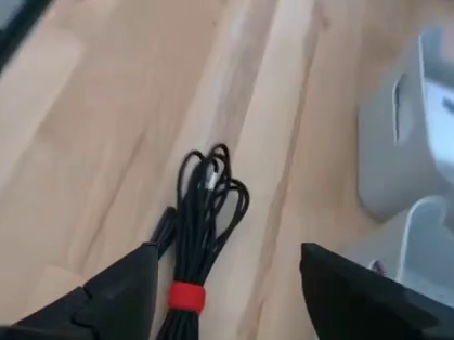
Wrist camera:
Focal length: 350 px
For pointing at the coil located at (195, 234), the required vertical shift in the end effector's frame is down.
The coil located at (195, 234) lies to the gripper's left.
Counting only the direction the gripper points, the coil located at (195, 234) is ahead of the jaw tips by 4.2in.
